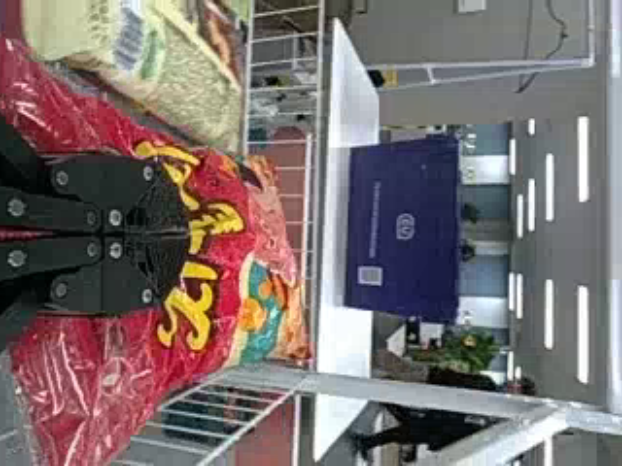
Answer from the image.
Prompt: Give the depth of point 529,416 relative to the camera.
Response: Approximately 29.6 cm

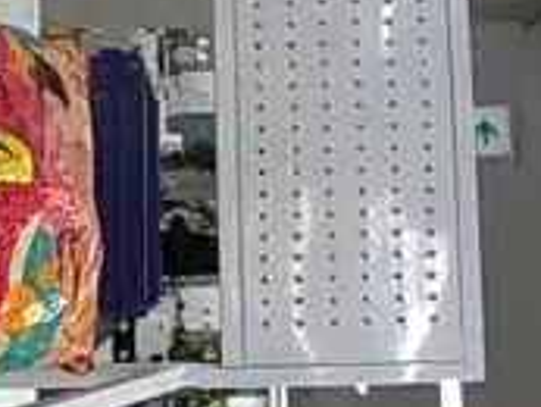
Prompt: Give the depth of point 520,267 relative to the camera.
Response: Approximately 325.9 cm

